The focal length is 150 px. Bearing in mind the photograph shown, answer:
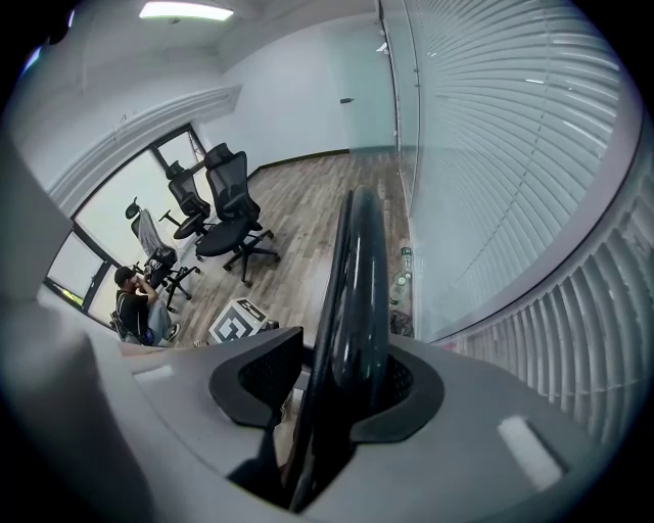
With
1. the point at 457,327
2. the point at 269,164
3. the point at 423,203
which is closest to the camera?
the point at 457,327

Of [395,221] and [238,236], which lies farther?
[395,221]

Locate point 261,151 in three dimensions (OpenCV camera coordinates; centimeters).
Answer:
(-146.3, -232.6, 294.8)

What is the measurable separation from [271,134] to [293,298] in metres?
3.316

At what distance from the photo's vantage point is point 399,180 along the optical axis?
5.967 feet

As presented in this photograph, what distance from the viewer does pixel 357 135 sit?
93.13 inches

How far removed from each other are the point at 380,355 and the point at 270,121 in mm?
3735

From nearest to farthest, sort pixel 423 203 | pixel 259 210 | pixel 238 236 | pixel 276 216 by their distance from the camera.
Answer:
pixel 423 203 → pixel 238 236 → pixel 259 210 → pixel 276 216

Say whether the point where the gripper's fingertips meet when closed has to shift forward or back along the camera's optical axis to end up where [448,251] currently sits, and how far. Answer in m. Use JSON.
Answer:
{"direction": "forward", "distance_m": 0.399}

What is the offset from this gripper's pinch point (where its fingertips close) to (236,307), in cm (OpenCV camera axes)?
(-12.7, 2.7, 9.8)

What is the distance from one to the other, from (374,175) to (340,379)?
7.877 ft

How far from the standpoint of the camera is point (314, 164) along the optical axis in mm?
2731

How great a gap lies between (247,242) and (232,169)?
29.47 inches

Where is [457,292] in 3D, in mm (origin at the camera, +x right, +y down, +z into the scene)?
(421, 123, 397)

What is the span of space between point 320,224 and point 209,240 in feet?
3.470

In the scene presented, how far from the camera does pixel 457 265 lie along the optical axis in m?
0.420

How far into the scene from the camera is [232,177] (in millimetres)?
1158

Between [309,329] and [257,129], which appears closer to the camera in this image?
[309,329]

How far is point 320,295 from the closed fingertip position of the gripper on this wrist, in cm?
104.7

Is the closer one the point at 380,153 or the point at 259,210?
the point at 259,210

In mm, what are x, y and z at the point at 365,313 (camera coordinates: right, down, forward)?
(18, 27, 68)

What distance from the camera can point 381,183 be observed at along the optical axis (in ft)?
6.055

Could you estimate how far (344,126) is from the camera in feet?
7.565

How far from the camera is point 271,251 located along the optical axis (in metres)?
1.389

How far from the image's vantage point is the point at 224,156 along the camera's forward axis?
1075 millimetres

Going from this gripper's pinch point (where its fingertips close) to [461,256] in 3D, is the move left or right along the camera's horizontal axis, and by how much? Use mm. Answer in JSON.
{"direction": "right", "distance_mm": 435}

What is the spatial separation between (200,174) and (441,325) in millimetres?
3669
